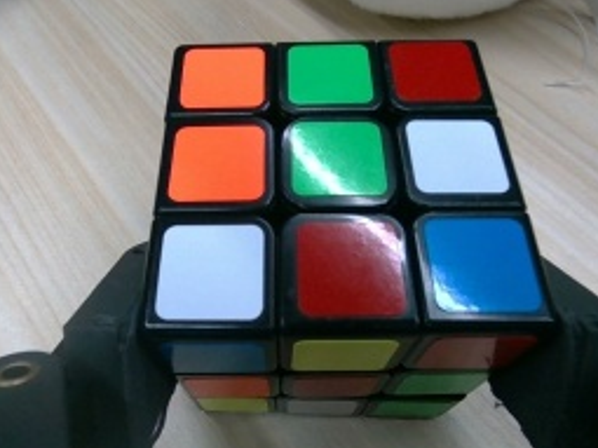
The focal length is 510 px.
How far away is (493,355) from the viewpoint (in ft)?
0.226

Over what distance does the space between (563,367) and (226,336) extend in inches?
1.65

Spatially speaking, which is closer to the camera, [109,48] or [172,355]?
[172,355]

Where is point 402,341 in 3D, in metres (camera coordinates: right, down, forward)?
(0.013, 0.015, 0.064)

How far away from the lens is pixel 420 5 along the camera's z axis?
0.155 m

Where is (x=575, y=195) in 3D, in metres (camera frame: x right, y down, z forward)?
(0.078, -0.008, 0.146)

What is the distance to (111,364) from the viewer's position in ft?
0.200

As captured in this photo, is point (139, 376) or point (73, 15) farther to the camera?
point (73, 15)

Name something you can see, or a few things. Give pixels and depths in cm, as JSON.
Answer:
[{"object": "scrambled puzzle cube", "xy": [338, 193], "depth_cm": 7.1}]

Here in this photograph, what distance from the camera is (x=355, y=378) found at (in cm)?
7.8

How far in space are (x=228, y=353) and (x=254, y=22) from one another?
0.479 feet

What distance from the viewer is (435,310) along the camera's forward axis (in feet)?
0.206

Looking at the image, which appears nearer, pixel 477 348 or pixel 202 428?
pixel 477 348

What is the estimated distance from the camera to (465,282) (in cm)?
6.5

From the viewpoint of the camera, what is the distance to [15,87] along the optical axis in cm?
16.7

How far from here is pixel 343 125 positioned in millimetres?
77

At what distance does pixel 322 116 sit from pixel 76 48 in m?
0.135

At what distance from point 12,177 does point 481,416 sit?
0.469 feet
